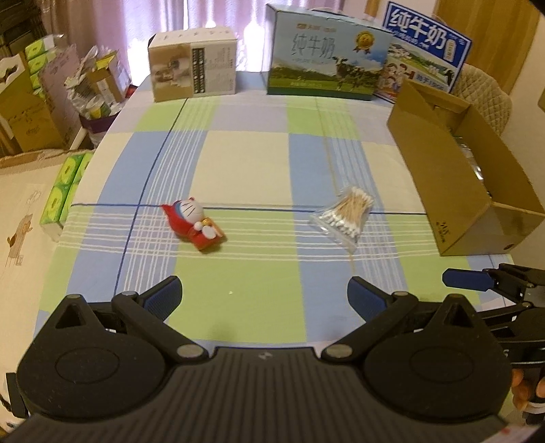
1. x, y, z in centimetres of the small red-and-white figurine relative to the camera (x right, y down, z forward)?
(-8.8, 0.3, 28.1)
